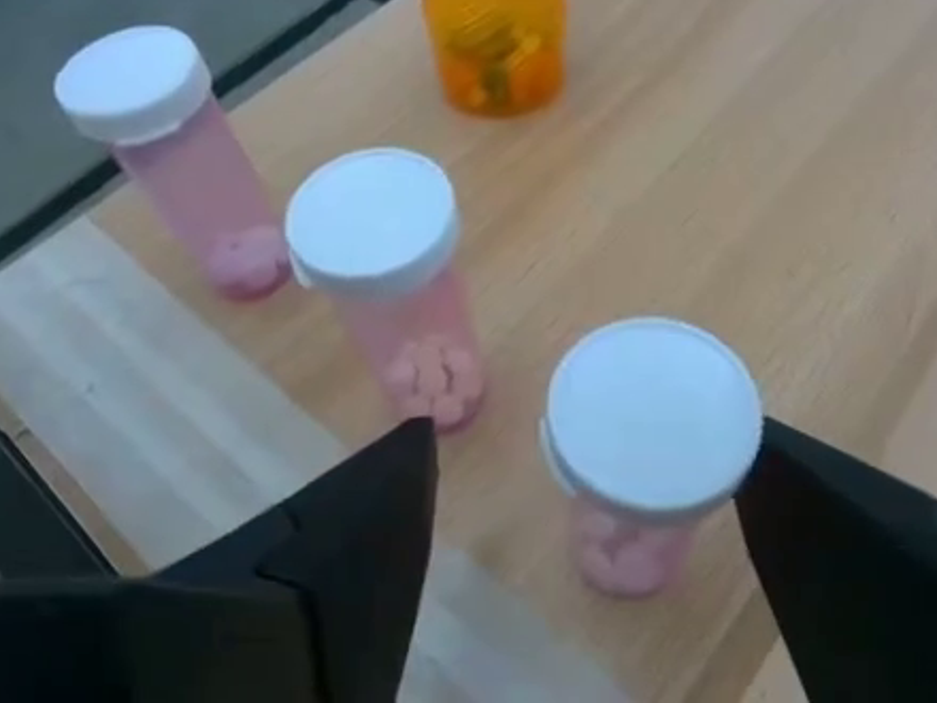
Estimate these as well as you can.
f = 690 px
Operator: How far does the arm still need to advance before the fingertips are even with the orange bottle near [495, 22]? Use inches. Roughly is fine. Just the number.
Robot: 4
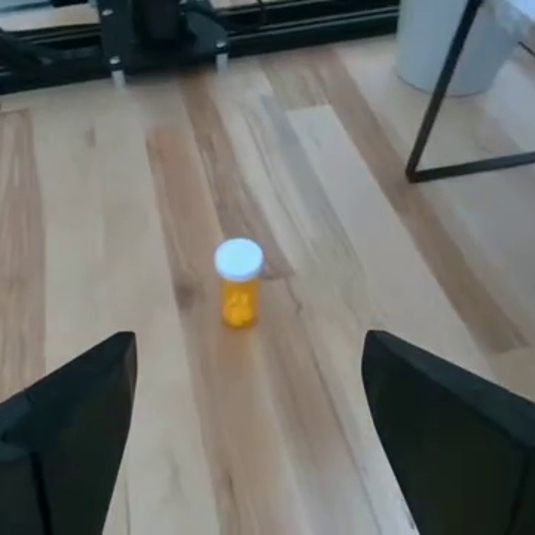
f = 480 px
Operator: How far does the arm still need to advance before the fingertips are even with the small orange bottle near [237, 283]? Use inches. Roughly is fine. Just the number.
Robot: 6
